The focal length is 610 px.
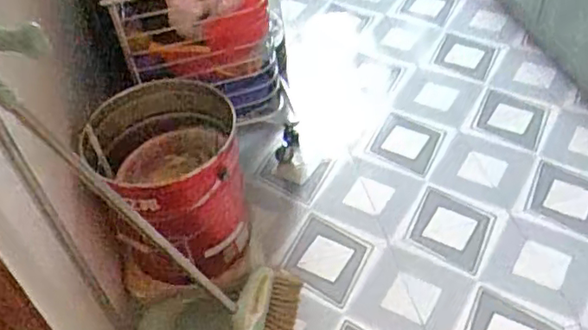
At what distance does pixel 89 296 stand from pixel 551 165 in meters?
1.06

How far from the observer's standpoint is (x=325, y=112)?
1811 millimetres

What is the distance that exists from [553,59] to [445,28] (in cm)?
32.6

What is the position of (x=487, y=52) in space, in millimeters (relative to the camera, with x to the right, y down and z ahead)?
(534, -312, 1692)

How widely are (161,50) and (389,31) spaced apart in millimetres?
861

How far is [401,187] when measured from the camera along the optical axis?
143.1 centimetres

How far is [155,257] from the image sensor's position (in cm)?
118.5

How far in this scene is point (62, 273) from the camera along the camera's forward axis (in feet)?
2.92

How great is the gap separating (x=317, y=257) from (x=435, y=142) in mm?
441

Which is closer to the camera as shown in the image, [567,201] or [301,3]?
[567,201]

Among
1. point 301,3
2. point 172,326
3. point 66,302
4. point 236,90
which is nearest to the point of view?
point 66,302

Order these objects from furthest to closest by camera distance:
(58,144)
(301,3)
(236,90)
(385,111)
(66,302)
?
(301,3), (385,111), (236,90), (66,302), (58,144)

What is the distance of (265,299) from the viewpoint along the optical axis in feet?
3.97

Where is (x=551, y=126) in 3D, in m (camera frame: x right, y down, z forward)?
(0.635, -0.095, 1.513)

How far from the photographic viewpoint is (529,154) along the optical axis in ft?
4.82

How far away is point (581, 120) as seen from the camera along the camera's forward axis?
59.07 inches

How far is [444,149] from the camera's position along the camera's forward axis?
1.51 m

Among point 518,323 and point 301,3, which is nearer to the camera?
point 518,323

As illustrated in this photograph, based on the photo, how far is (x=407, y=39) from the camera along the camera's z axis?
1819mm

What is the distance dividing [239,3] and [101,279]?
0.56m

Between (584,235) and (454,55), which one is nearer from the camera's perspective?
(584,235)

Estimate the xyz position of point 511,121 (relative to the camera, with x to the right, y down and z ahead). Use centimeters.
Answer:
(54.5, -10.9, 153.6)

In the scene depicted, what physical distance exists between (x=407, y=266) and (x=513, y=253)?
0.23 meters
